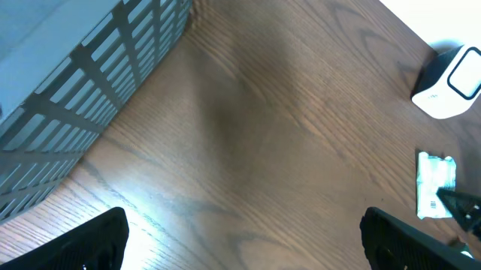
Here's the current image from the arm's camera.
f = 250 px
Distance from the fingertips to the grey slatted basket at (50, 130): 17.1 centimeters.
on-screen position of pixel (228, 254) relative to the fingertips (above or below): Below.
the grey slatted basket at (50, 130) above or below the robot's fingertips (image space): Above.
